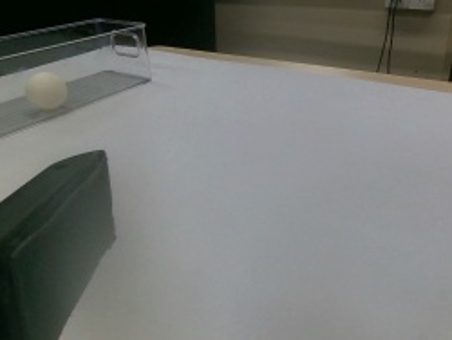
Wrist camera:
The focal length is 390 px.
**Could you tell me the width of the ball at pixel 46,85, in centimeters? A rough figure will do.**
4 cm

